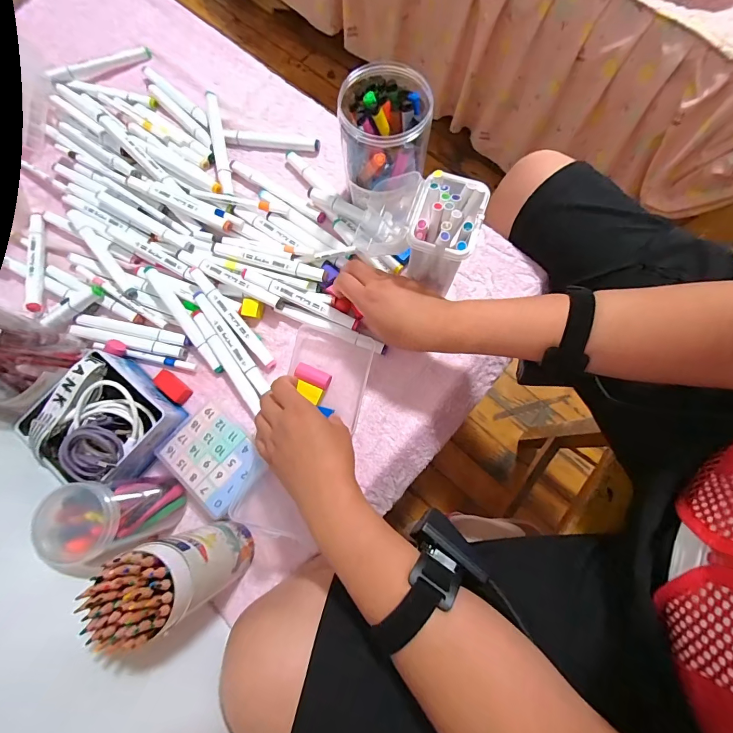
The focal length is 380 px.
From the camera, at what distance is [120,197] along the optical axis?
0.504m

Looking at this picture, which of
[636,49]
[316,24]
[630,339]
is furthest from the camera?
[316,24]

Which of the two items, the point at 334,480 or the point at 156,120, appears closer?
the point at 334,480

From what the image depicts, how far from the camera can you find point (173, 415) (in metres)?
0.421

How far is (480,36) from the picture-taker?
2.678ft

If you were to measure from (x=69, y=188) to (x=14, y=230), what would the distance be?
91 millimetres

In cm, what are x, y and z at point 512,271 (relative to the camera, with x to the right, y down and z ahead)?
(18.9, -12.3, 48.9)

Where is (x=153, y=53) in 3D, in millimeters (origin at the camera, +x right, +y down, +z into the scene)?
(-326, -479, 582)

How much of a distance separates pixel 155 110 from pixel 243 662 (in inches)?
27.06

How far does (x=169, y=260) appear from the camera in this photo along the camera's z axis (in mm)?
481

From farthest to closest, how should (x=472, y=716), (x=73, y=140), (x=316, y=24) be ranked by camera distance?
(x=316, y=24) → (x=73, y=140) → (x=472, y=716)

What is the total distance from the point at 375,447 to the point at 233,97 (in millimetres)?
547

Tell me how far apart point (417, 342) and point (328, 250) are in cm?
18.6

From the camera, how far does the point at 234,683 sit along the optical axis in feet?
0.960

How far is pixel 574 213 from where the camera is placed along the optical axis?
0.434m

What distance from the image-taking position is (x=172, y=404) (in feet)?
1.470

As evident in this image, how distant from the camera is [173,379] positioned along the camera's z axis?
45.9cm

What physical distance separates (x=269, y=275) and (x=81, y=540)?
0.327 metres

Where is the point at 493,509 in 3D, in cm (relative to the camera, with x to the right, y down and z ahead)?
(28.1, 31.7, 84.5)

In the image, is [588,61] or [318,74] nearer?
[588,61]

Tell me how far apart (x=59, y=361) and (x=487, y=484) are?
81.2cm

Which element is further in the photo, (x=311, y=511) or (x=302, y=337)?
(x=302, y=337)

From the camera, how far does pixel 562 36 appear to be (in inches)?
28.01
